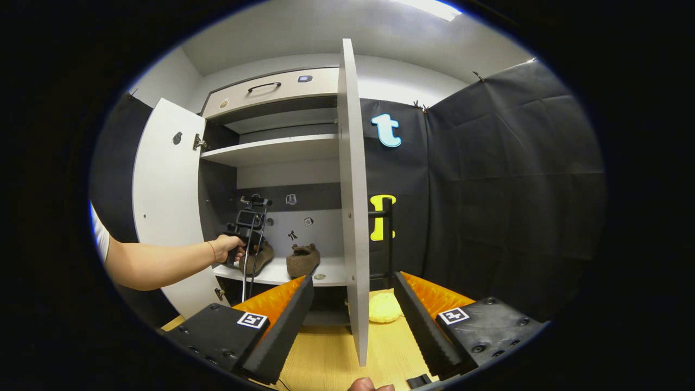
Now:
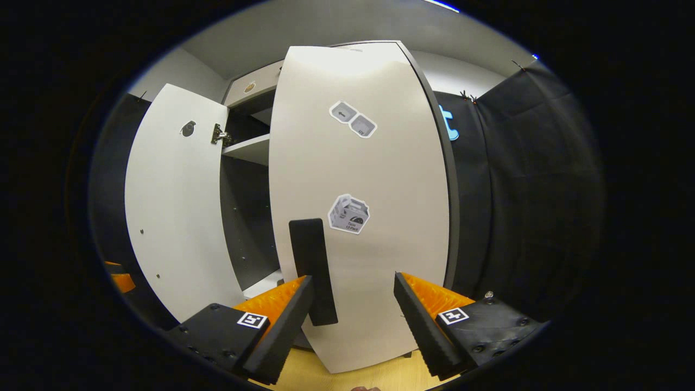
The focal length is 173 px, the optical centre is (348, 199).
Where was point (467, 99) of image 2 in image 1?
[419, 109]
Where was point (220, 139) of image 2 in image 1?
[199, 146]
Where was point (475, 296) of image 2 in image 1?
hidden
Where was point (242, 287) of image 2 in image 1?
[212, 264]
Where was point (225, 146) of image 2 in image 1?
[202, 151]
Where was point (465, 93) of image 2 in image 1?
[418, 103]
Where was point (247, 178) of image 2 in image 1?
[216, 177]
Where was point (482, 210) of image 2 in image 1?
[420, 209]
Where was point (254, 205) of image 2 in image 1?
[221, 199]
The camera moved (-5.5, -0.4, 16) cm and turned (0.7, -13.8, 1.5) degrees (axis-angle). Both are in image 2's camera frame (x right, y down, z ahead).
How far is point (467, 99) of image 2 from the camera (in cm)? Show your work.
Match in image 1: (419, 109)
Lens distortion: too large to triangulate
Depth ~ 82.6 cm
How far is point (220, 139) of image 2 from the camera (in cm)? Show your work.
Match in image 1: (199, 146)
Lens distortion: too large to triangulate
Depth ~ 33.2 cm
